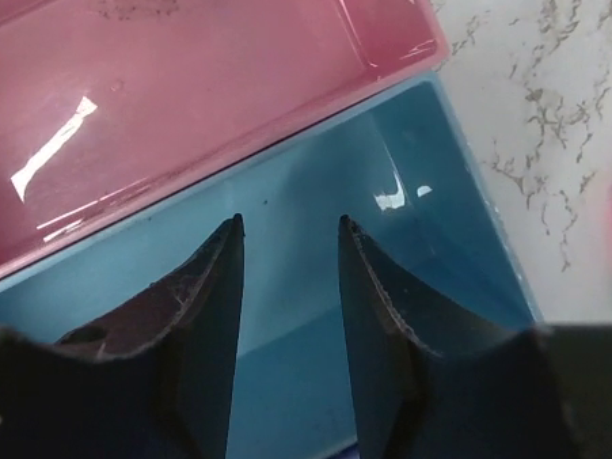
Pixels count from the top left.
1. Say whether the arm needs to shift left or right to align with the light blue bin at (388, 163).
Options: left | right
right
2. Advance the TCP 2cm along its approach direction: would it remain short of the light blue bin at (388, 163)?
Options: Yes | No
Yes
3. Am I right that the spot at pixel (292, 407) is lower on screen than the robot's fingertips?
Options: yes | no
yes
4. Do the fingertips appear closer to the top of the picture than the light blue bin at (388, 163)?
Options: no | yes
no
